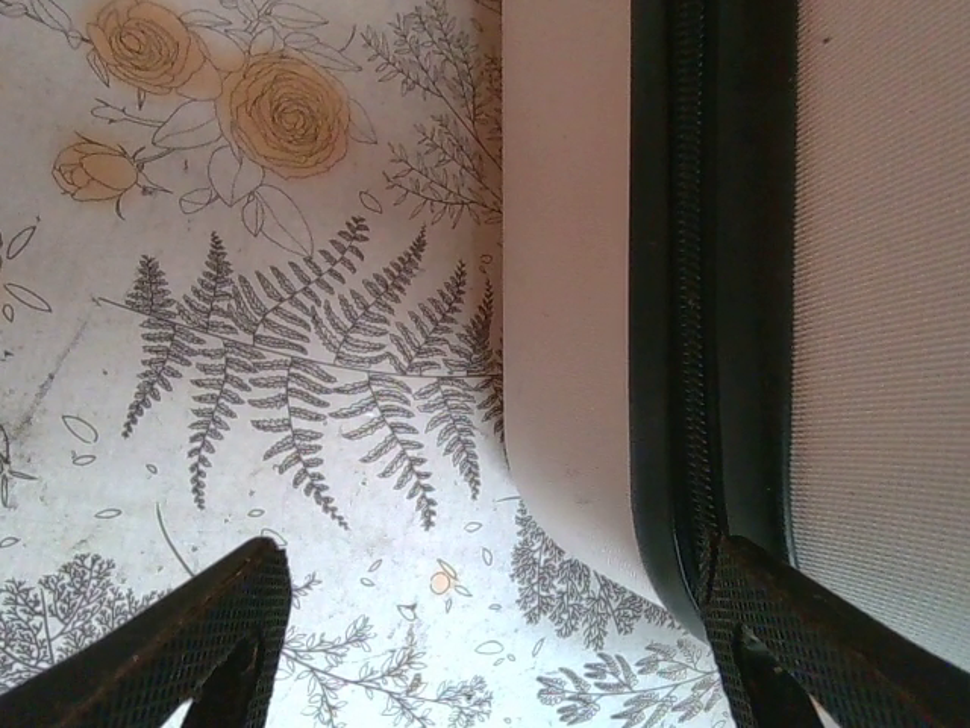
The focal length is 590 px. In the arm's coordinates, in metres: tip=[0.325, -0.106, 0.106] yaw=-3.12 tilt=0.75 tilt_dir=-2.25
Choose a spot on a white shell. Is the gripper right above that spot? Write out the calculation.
White shell: at (569, 273)
Spot straight below the gripper: (325, 496)
Offset right in the picture ≈ 0.050 m
Offset up in the picture ≈ 0.064 m
Picture right, in the arm's axes = (cos(yaw), sin(yaw)) = (cos(-3.12), sin(-3.12)) = (-1.000, -0.022)
Picture up, in the arm's axes = (-sin(yaw), cos(yaw)) = (0.022, -1.000)
Move = offset right × picture right + offset up × picture up = 0.050 × (-1.000, -0.022) + 0.064 × (0.022, -1.000) = (-0.049, -0.065) m
New position = tip + move = (0.325, -0.106) + (-0.049, -0.065) = (0.276, -0.171) m
Length of the move = √((-0.049)² + (-0.065)²) = 0.081 m
Lined up (within 0.02 m)? 0.081 ≥ 0.02, so no
